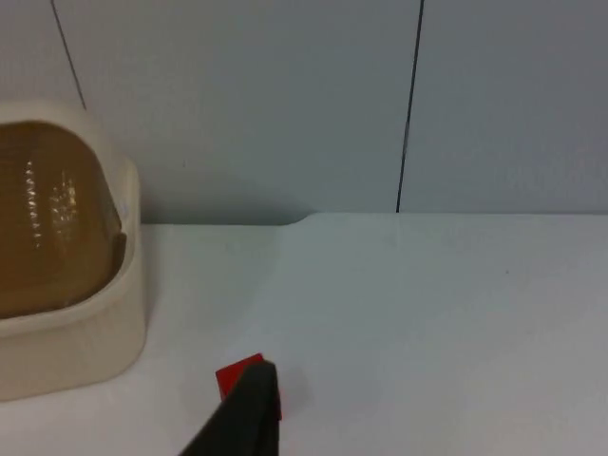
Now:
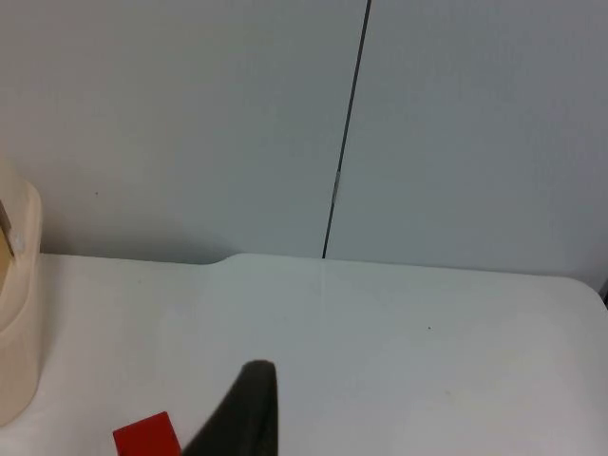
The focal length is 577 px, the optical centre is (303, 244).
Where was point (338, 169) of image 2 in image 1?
[407, 121]
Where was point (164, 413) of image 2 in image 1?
[259, 354]
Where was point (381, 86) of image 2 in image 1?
[445, 33]
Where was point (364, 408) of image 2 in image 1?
[446, 349]
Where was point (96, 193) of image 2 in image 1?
[181, 164]
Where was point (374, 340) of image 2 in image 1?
[452, 286]
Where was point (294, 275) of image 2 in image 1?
[370, 230]
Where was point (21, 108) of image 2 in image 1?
[111, 90]
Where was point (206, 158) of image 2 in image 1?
[279, 122]
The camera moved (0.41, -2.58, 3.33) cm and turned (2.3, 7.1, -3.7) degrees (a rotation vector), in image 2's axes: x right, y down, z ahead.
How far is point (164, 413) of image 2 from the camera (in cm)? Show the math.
Match in image 1: (259, 354)
Lens distortion: small
Without the rotation = (259, 354) rotated by (-2.3, -7.1, 3.7) degrees = (177, 375)
Parallax in y = 375 - 413 = -38 px
Pixels from centre = 375 - 244 = 131 px
Depth = (focal length × move down - pixels from centre × move ahead) / parallax = (577 × (-2.58) - 131 × 3.33) / (-38) = (-1488.66 - 436.23) / (-38) = -1924.89 / (-38) = 50.7 cm
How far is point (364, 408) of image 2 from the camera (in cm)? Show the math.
Match in image 1: (446, 349)
Lens distortion: small
Without the rotation = (446, 349) rotated by (-2.3, -7.1, 3.7) degrees = (365, 377)
Parallax in y = 377 - 408 = -31 px
Pixels from centre = 377 - 244 = 133 px
Depth = (focal length × move down - pixels from centre × move ahead) / parallax = (577 × (-2.58) - 133 × 3.33) / (-31) = (-1488.66 - 442.89) / (-31) = -1931.55 / (-31) = 62.3 cm
